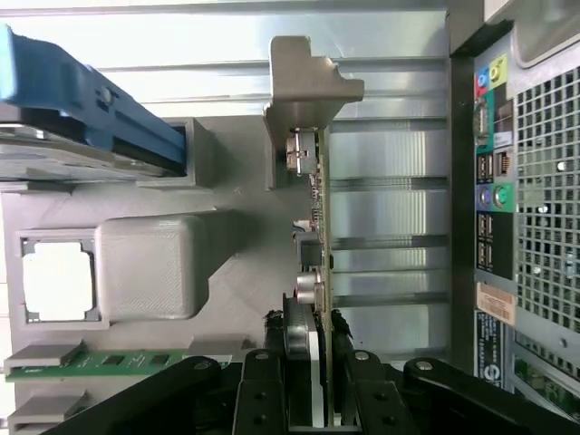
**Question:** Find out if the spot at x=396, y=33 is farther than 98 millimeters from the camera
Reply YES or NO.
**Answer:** YES

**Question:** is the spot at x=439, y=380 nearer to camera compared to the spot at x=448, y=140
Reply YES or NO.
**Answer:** YES

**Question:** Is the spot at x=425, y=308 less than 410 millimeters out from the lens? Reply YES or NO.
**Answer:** YES

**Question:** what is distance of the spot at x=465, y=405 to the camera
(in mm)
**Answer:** ~87 millimeters

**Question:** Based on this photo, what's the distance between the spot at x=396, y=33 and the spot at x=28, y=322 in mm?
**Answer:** ~304 millimeters

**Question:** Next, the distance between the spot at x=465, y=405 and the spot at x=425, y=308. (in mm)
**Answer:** ~167 millimeters

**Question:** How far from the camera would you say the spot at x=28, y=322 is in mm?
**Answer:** ~226 millimeters

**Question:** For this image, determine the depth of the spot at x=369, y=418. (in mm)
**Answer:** ~75 millimeters

